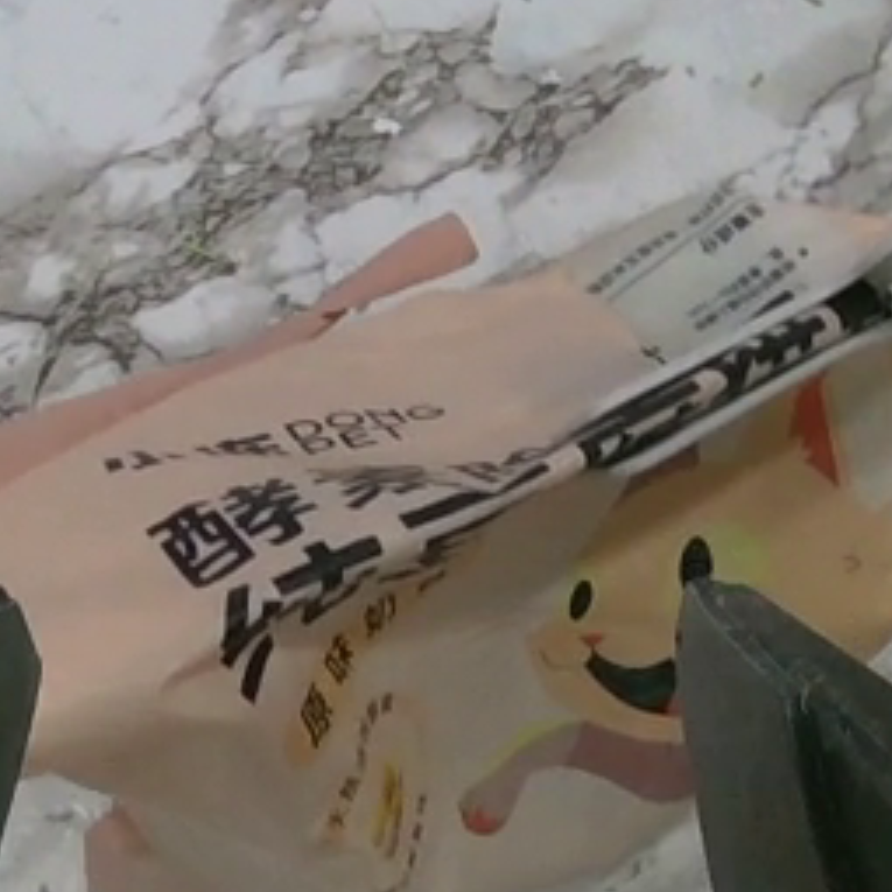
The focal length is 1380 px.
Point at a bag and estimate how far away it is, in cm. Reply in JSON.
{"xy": [355, 585], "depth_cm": 21.2}
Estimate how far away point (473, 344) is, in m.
0.290
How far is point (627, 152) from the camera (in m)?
0.424
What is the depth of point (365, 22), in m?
0.434
